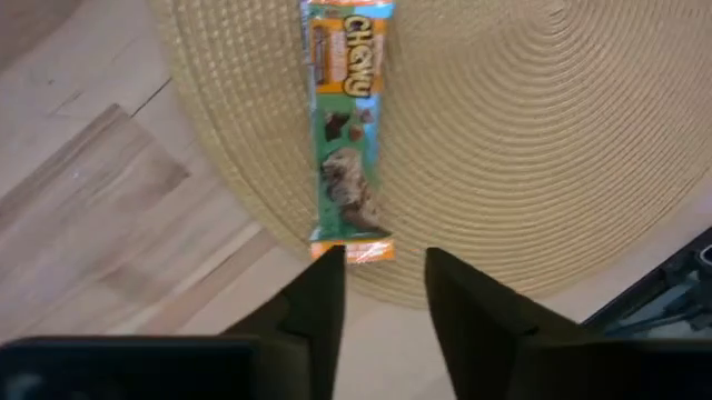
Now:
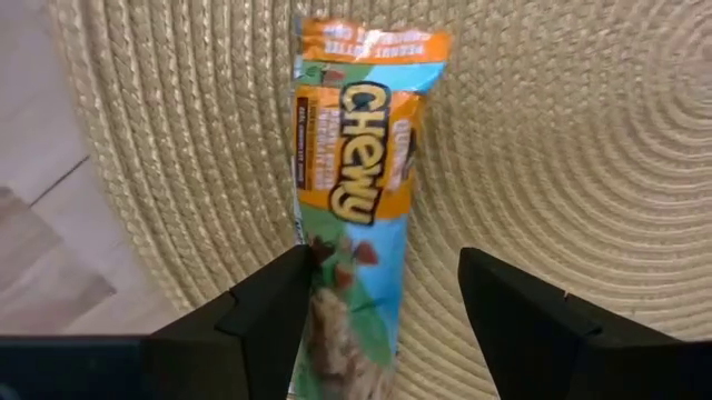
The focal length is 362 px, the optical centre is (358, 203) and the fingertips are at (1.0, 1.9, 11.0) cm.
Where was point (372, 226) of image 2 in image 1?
[369, 98]
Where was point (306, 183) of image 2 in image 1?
[325, 80]
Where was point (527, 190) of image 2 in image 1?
[449, 87]
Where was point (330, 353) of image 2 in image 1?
[349, 189]
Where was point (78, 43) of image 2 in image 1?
[165, 2]
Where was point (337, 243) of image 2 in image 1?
[351, 112]
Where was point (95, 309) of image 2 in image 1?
[176, 189]
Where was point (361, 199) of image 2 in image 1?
[363, 82]
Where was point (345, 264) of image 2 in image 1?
[357, 123]
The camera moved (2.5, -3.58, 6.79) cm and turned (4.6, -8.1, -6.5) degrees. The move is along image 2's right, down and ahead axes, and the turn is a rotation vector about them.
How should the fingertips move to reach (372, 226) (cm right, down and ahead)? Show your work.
Same point in image 1: (369, 98)
Lens distortion: small
Without the rotation = (369, 98) rotated by (-4.6, 8.1, 6.5) degrees = (430, 132)
Parallax in y = 132 − 226 = -94 px
Pixels from centre = 132 − 203 = -71 px
Depth = (focal length × move down − pixels from centre × move ahead) ÷ parallax = (362 × (-3.58) − (-71) × 6.79) ÷ (-94) = (-1295.96 − (-482.09)) ÷ (-94) = -813.87 ÷ (-94) = 8.7 cm
Right of the camera = (x − centre x) × depth ÷ focal length = (372 − 358) × 8.7 ÷ 362 = 0.3 cm
Down from the camera = (y − centre y) × depth ÷ focal length = (226 − 203) × 8.7 ÷ 362 = 0.6 cm
From the fingertips = (right, down, depth) − fingertips = (0.3, 0.6, 8.7) − (1.0, 1.9, 11.0) = (-0.7, -1.3, -2.3) cm
Is that point where the fingertips would close? no
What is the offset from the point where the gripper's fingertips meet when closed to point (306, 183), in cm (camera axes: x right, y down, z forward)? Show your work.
Same point in image 1: (325, 80)
Lens distortion: small
Without the rotation = (325, 80) rotated by (-4.6, 8.1, 6.5) degrees = (389, 112)
Parallax in x = 389 − 306 = 83 px
Pixels from centre = 389 − 358 = 31 px
Depth = (focal length × move right − pixels from centre × move ahead) ÷ parallax = (362 × 2.5 − 31 × 6.79) ÷ 83 = (905 − 210.49) ÷ 83 = 694.51 ÷ 83 = 8.4 cm
Right of the camera = (x − centre x) × depth ÷ focal length = (306 − 358) × 8.4 ÷ 362 = -1.2 cm
Down from the camera = (y − centre y) × depth ÷ focal length = (183 − 203) × 8.4 ÷ 362 = -0.5 cm
From the fingertips = (right, down, depth) − fingertips = (-1.2, -0.5, 8.4) − (1.0, 1.9, 11.0) = (-2.2, -2.4, -2.6) cm
Is that point where the fingertips would close? no
